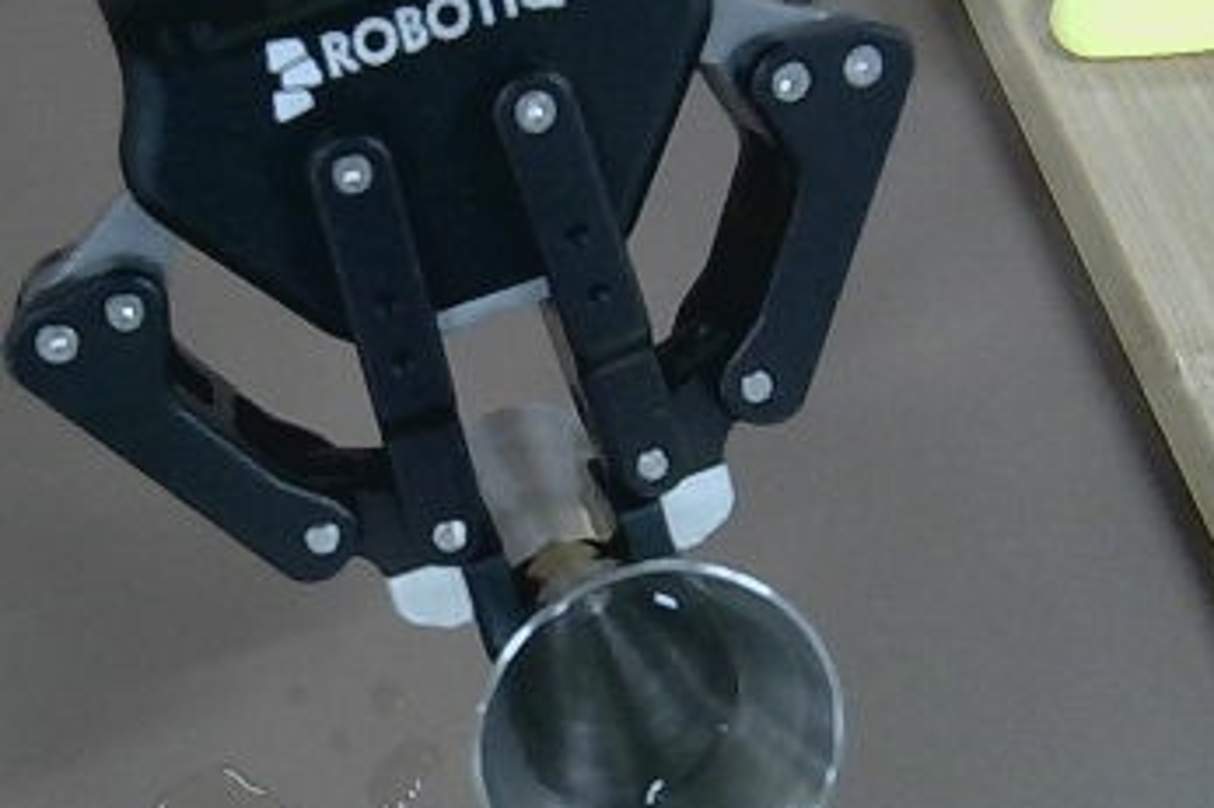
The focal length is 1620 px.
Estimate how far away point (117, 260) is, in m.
0.215
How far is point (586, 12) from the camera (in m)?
0.204
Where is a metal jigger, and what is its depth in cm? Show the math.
Location: (662, 722)
Edge pixels: (499, 663), (831, 667)
Span in the image = sqrt((831 - 499)^2 + (667 - 663)^2) = 332 px
True span: about 4.7 cm
Depth = focal length * true span / span in the image = 1620 * 4.7 / 332 = 22.9 cm
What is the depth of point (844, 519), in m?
0.407
